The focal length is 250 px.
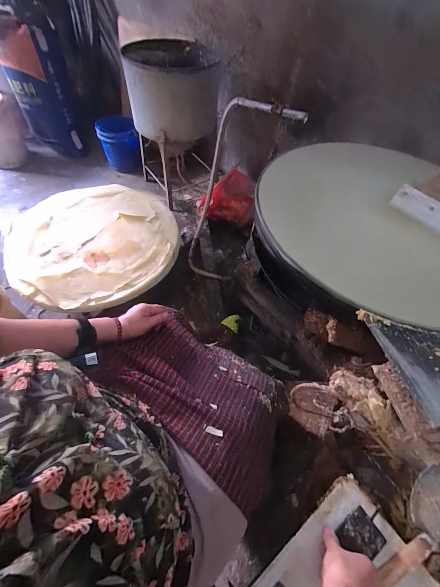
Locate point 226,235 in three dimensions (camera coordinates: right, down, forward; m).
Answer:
(0.038, -0.359, 1.567)

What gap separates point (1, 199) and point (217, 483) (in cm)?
222.6

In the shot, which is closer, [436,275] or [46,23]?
[436,275]

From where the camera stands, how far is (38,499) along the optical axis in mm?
187

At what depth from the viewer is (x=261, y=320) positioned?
43.52 inches

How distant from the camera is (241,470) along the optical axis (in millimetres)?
468

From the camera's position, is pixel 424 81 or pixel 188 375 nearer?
pixel 188 375

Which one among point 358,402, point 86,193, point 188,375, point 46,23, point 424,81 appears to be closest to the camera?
point 358,402

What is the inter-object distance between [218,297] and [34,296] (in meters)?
0.821

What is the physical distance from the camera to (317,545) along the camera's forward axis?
0.499 meters

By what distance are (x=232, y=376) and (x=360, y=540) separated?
39.2cm

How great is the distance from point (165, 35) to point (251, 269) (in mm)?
1317

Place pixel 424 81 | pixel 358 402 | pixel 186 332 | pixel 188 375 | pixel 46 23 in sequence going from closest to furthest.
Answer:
pixel 358 402 < pixel 188 375 < pixel 186 332 < pixel 424 81 < pixel 46 23

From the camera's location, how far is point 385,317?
497 millimetres

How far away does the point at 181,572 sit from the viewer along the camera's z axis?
0.351 meters

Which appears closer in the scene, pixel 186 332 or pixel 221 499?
pixel 221 499

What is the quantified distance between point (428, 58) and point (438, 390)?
4.157ft

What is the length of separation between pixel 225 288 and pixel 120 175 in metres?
1.307

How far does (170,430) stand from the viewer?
47.0 cm

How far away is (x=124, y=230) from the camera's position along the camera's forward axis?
119.0 centimetres

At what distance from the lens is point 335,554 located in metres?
0.431

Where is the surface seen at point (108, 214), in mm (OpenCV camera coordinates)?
(-539, -381, 1222)

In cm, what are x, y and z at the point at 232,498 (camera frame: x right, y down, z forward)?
(2.2, 35.5, 43.7)
